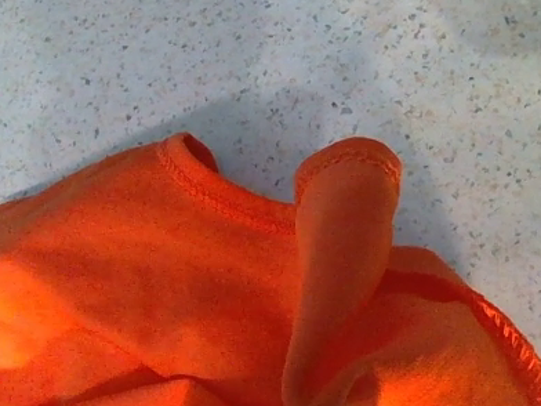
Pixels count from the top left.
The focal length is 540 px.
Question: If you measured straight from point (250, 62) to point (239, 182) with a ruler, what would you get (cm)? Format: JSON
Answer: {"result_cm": 6.3}

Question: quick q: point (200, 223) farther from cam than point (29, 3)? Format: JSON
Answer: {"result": false}

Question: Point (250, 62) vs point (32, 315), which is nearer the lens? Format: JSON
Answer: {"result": "point (32, 315)"}

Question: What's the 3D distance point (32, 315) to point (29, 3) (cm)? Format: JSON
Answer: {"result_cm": 19.7}

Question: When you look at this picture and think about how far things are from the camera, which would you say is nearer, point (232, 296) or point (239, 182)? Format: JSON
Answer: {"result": "point (232, 296)"}

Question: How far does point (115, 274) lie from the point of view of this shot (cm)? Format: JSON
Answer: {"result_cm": 23.2}

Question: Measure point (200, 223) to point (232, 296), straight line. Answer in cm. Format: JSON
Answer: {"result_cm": 3.3}

